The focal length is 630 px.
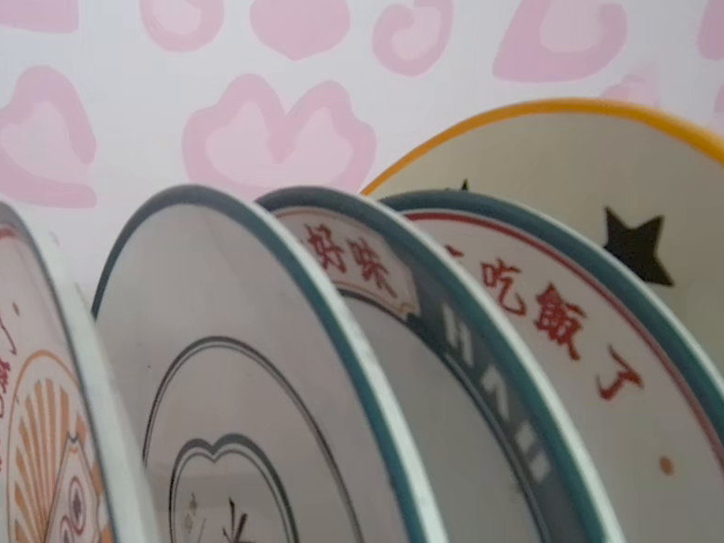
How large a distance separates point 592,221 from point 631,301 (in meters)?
0.04

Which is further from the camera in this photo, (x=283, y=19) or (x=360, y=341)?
(x=283, y=19)

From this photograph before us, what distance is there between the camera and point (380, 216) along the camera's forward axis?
0.426 feet

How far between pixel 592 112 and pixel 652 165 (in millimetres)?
17

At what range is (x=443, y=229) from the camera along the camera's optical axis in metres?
0.19

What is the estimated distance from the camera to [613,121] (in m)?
0.16

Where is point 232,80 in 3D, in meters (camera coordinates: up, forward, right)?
(0.087, 0.317, -0.065)

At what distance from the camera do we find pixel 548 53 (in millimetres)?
379

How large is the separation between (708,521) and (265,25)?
263mm

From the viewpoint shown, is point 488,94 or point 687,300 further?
point 488,94

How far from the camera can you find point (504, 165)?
0.627 feet

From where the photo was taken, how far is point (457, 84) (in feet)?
1.20

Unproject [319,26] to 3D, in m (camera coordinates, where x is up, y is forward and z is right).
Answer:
(0.109, 0.326, -0.025)

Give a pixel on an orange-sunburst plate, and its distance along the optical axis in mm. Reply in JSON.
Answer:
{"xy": [39, 520], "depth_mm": 139}

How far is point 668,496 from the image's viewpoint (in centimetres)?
14.1

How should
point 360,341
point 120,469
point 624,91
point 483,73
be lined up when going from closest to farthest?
point 120,469, point 360,341, point 483,73, point 624,91

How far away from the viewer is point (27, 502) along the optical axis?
0.474 ft

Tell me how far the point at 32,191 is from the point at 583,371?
25.5 cm
